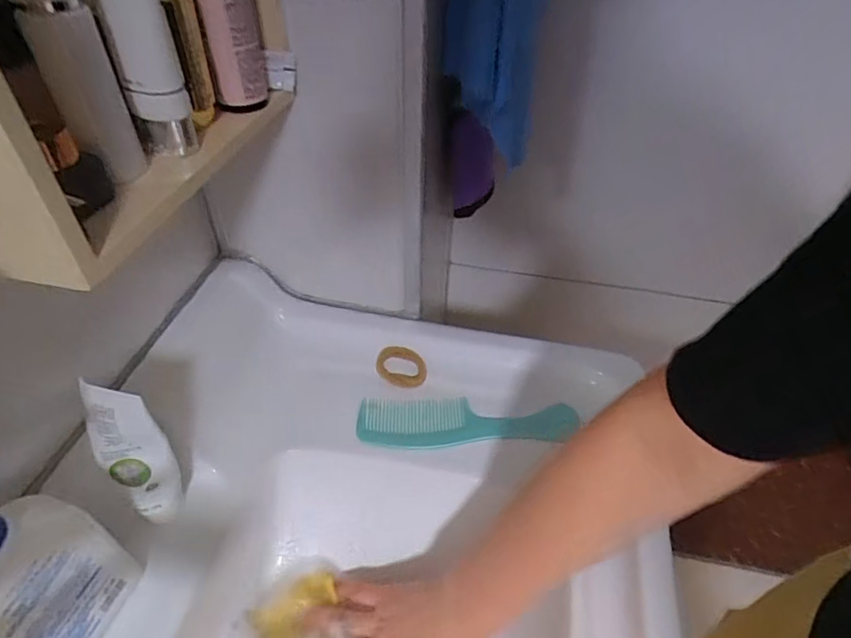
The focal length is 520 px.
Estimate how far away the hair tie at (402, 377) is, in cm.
56.4
